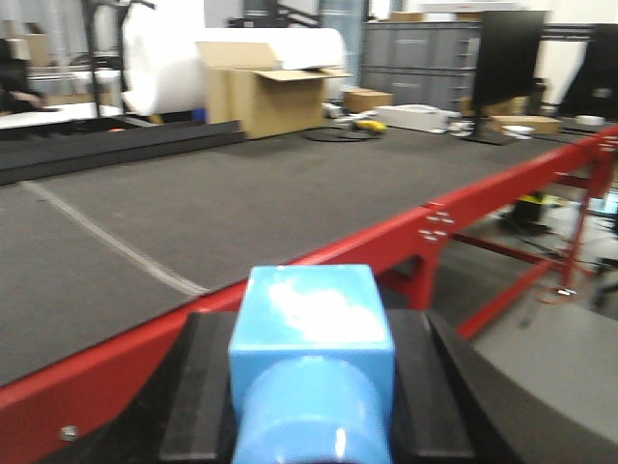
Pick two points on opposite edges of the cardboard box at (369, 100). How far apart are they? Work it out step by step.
Real size ≈ 22.7 cm
Edges: (344, 100), (392, 100)
Size in the image = 392 - 344 = 48 px
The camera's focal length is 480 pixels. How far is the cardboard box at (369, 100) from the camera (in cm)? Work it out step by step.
Depth = focal length · real size / size in the image = 480 · 22.7 / 48 = 227.0 cm
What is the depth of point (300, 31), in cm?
215.1
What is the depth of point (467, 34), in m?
2.098
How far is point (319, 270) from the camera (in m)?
0.116
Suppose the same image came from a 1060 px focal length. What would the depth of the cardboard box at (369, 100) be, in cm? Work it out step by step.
Depth = focal length · real size / size in the image = 1060 · 22.7 / 48 = 501.3 cm
